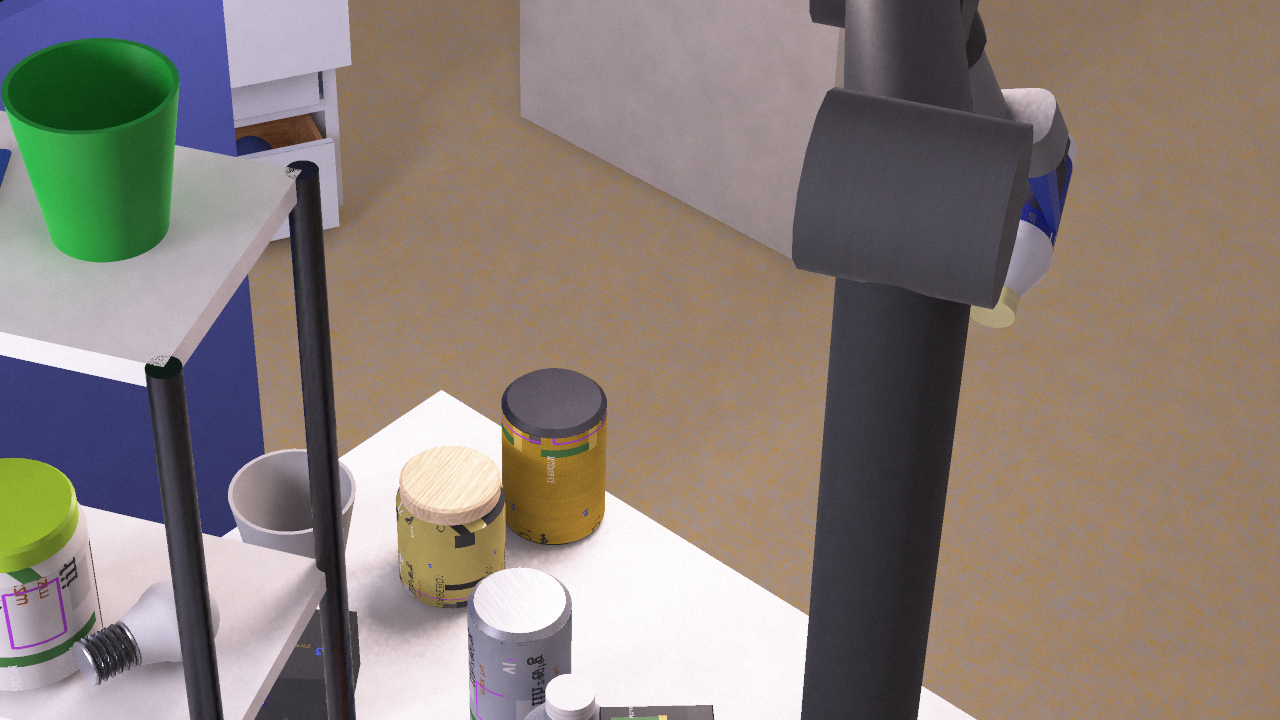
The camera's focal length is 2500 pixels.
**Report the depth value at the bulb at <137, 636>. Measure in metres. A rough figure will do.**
1.3 m

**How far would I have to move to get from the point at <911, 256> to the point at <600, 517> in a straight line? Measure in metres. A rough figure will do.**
0.8 m

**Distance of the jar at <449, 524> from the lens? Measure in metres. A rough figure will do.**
1.7 m

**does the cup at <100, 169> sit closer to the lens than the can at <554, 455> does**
Yes

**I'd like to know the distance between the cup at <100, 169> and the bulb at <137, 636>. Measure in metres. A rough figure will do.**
0.3 m

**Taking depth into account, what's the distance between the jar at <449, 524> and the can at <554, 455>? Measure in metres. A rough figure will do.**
0.1 m

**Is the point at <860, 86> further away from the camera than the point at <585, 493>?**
No

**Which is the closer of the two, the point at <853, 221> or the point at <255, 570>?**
The point at <853, 221>

